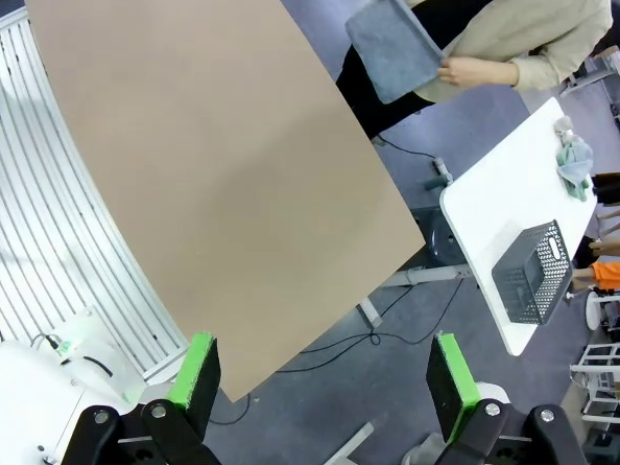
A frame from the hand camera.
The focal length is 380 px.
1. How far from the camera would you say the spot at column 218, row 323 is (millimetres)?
667mm.
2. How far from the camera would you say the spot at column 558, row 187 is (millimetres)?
1345mm.
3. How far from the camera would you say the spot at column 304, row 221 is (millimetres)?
782mm.
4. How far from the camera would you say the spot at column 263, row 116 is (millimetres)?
780mm.
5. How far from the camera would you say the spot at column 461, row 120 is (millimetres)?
2492mm.
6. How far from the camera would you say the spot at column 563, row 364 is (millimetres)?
2769mm.
